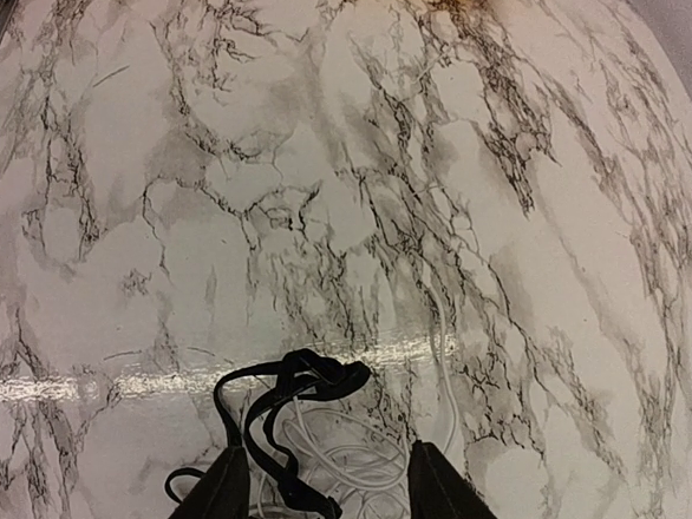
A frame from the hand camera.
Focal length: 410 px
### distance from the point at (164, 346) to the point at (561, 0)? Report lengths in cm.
about 47.1 centimetres

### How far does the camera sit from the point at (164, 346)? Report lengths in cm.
about 19.1 centimetres

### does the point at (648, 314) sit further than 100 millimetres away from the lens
yep

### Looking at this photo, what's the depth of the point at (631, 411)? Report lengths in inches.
about 8.7 inches

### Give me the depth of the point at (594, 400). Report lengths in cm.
about 21.9 centimetres

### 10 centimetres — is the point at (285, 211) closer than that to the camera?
nope

